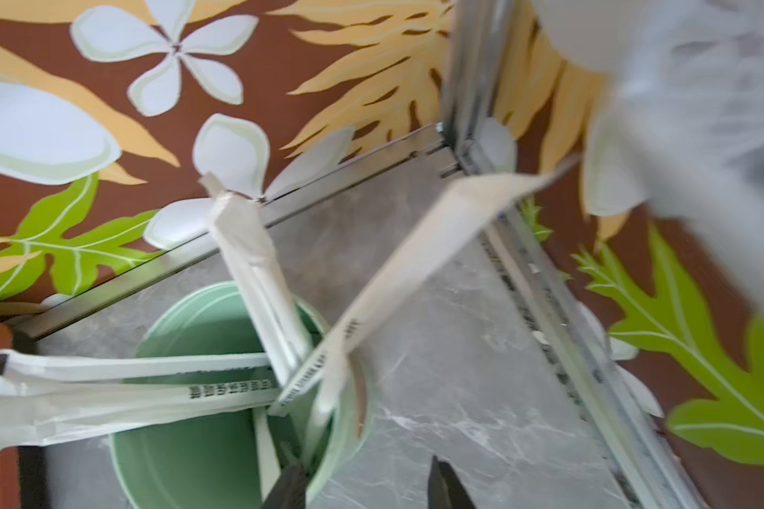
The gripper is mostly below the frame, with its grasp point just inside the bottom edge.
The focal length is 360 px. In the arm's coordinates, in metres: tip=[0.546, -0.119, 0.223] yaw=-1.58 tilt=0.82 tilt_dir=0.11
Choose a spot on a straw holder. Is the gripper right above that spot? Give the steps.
Straw holder: at (178, 472)
Going straight down, the gripper lands at: (392, 443)
Offset right in the image: about -0.101 m
Offset up in the image: about -0.008 m
Image right, in the arm's axes = (cos(yaw), sin(yaw)) = (cos(-1.58), sin(-1.58)) = (-0.009, -1.000)
Image up, in the arm's axes = (-sin(yaw), cos(yaw)) = (1.000, -0.009)
Move = offset right * image right + offset up * image up = -0.101 * (-0.009, -1.000) + (-0.008) * (1.000, -0.009) = (-0.007, 0.101) m
Target = tip + move = (0.546, -0.119) + (-0.007, 0.101) = (0.539, -0.018) m
Distance to move = sqrt((-0.007)^2 + 0.101^2) = 0.101 m
Lined up (within 0.02 m)? 0.101 >= 0.02, so no
